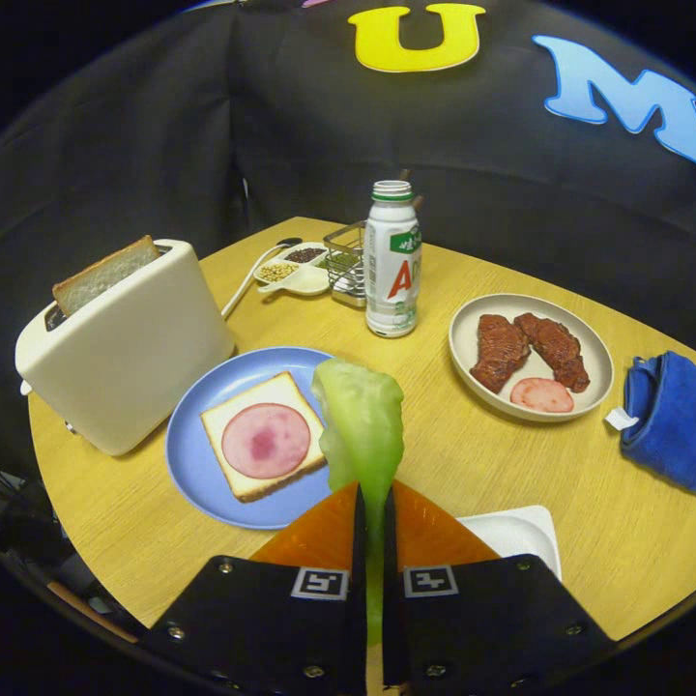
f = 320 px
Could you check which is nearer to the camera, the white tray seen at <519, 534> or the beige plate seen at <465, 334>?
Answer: the white tray
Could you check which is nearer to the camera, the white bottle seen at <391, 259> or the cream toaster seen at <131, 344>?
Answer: the cream toaster
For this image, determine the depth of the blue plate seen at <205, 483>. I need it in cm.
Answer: approx. 22.9 cm
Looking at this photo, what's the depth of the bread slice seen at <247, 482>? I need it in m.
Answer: approx. 0.223 m
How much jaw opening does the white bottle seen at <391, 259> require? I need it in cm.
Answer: approx. 5.9 cm
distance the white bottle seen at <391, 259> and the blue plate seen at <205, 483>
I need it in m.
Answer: approx. 0.302 m
